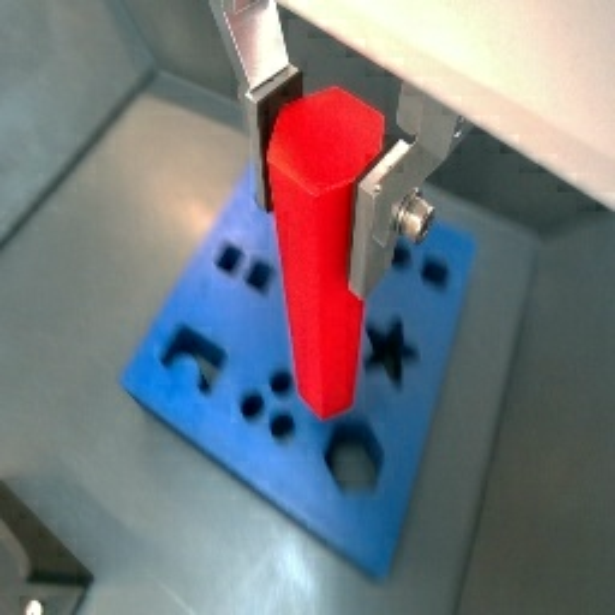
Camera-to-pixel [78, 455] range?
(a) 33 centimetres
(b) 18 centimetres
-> a
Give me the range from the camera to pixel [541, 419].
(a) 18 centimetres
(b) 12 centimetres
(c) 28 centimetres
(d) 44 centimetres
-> c
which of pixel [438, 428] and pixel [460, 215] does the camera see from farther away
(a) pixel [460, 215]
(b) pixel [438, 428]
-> a
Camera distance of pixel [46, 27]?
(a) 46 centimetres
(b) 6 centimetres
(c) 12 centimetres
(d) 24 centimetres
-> a
